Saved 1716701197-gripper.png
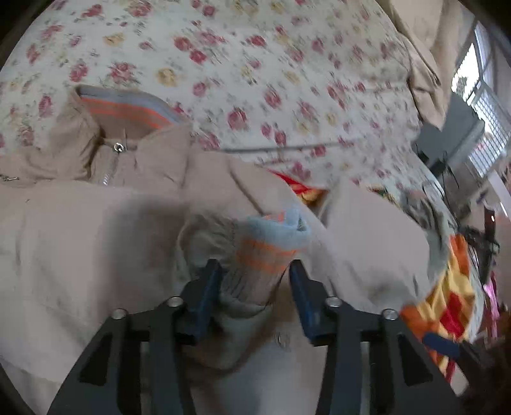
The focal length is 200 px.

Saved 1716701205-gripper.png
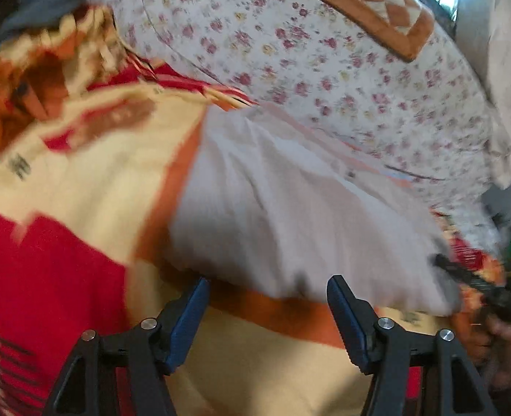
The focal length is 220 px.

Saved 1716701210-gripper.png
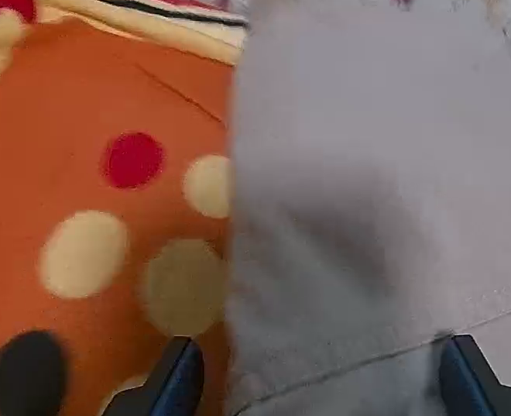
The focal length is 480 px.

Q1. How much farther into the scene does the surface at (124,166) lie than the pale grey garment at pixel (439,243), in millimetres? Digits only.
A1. 65

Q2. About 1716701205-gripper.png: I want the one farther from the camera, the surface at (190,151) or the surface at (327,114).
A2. surface at (327,114)

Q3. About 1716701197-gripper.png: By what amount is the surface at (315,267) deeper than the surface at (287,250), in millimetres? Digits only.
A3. 58

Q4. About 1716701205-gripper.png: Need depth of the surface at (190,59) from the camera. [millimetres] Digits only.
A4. 352

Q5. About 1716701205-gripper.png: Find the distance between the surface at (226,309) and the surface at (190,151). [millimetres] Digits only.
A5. 156

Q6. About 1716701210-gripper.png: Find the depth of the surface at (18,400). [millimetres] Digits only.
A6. 117

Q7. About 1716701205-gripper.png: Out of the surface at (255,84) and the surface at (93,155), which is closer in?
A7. surface at (93,155)

